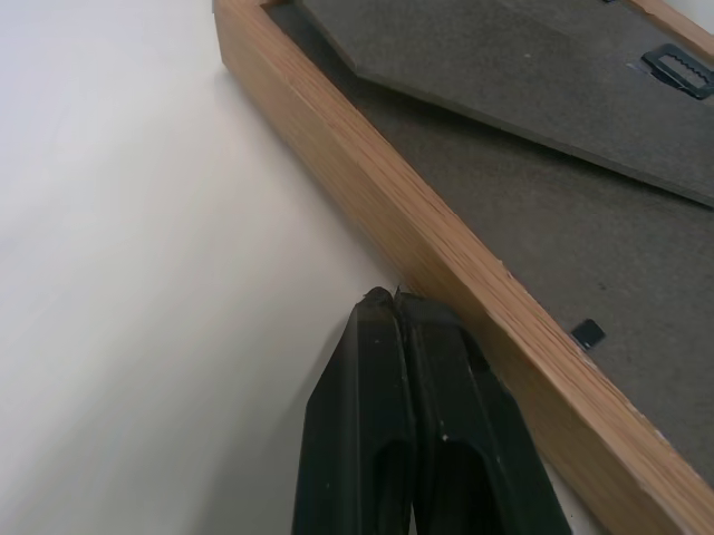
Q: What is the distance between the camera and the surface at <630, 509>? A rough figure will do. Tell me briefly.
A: Looking through the camera, the surface at <630, 509> is about 8 cm away.
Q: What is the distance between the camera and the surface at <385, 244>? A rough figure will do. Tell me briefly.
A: Looking through the camera, the surface at <385, 244> is about 10 cm away.
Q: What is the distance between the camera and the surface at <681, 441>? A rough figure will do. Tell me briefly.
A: Looking through the camera, the surface at <681, 441> is about 9 cm away.
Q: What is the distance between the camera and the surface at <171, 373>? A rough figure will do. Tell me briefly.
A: Looking through the camera, the surface at <171, 373> is about 9 cm away.
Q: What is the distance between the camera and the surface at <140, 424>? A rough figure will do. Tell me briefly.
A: Looking through the camera, the surface at <140, 424> is about 9 cm away.
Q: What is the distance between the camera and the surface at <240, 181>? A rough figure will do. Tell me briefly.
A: Looking through the camera, the surface at <240, 181> is about 12 cm away.
